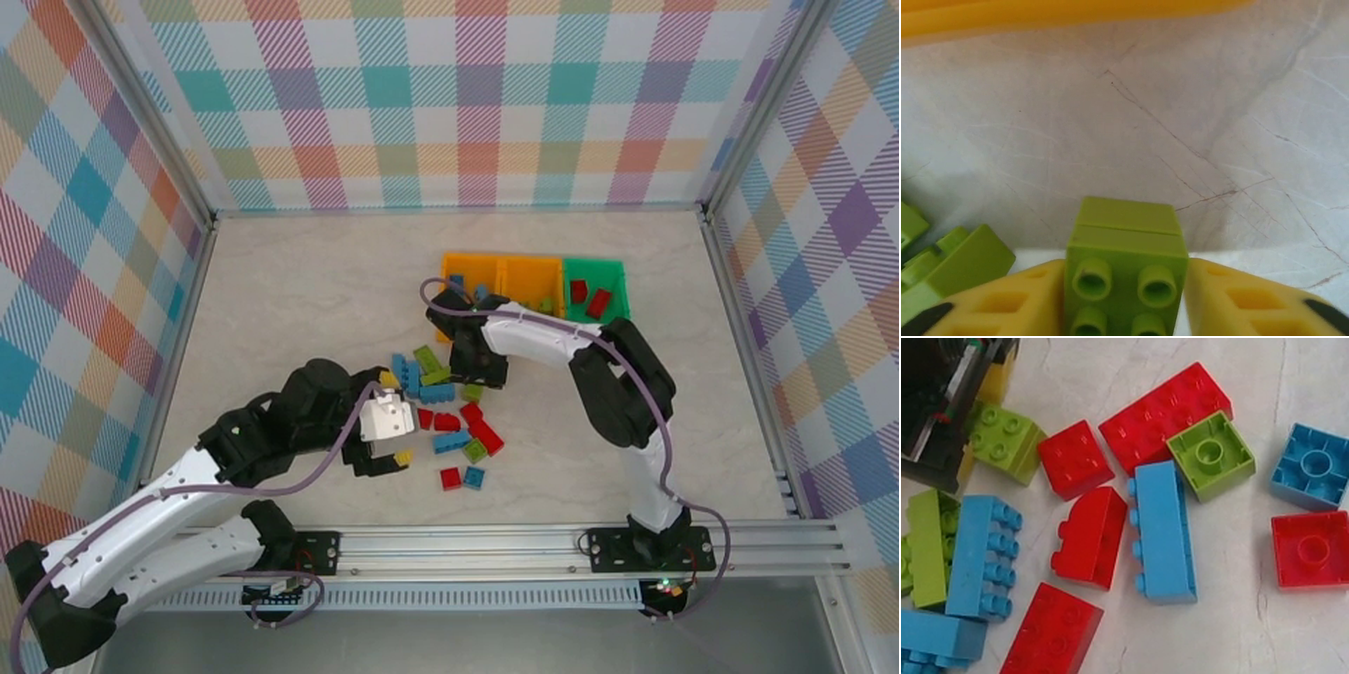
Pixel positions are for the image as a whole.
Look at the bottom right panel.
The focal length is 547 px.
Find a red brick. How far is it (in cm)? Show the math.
Position in the image: (1047, 652)
Edge pixels: (1012, 643), (1078, 673)
Size in the image = √((1078 - 1012)² + (673 - 643)²) = 72 px
Real size ≈ 3.6 cm
Depth = focal length · real size / size in the image = 547 · 3.6 / 72 = 27.4 cm
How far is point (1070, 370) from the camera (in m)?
0.336
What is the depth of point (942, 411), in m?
0.230
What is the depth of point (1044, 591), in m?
0.274
